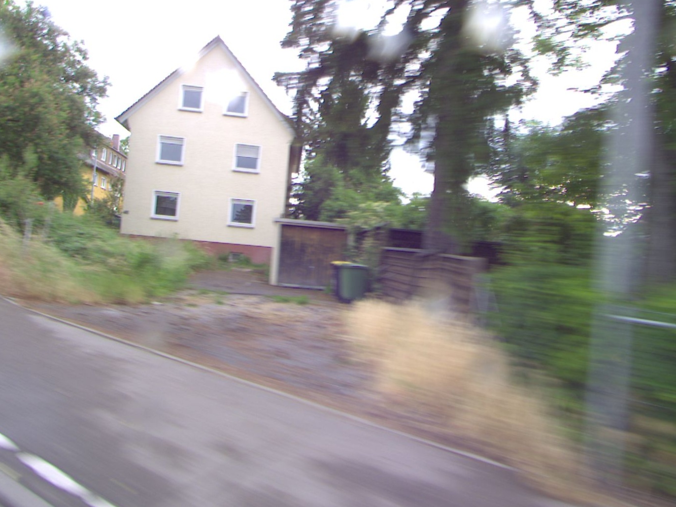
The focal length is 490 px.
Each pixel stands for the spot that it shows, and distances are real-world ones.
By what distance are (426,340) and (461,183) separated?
3550mm

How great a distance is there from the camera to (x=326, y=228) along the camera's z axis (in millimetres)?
17407

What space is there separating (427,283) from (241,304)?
444 cm

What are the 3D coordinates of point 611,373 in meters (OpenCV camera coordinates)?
(1.92, 0.81, 3.49)

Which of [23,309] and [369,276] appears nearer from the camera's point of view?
[23,309]

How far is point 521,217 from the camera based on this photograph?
15.0 metres

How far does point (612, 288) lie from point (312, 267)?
13733mm

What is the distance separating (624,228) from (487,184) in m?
4.13

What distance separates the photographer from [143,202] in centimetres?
2412

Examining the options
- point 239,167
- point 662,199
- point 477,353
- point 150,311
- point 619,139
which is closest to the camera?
point 619,139

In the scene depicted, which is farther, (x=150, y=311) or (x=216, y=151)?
(x=216, y=151)

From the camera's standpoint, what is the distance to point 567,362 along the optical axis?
3.91m

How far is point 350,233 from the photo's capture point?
1706 cm

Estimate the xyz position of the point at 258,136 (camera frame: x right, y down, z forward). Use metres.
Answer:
(-4.08, -5.78, 24.80)

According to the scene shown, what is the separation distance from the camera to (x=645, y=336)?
6.34 m

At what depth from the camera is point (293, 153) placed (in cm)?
2837

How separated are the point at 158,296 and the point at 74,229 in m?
3.11

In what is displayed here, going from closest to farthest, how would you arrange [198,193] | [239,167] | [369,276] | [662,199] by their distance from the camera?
[662,199]
[369,276]
[198,193]
[239,167]

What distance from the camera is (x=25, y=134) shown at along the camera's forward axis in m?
19.0

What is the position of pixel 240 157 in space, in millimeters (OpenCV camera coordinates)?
(-5484, -5190, 27206)

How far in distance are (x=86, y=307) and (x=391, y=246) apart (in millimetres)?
7498

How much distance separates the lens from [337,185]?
21221 mm

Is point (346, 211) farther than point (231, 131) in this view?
No
